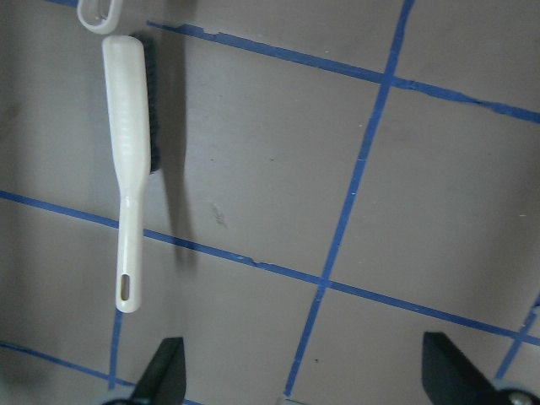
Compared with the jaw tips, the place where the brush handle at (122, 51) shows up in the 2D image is higher.
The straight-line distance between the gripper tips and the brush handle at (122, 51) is 31.4 cm.
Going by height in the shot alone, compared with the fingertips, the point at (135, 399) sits lower.
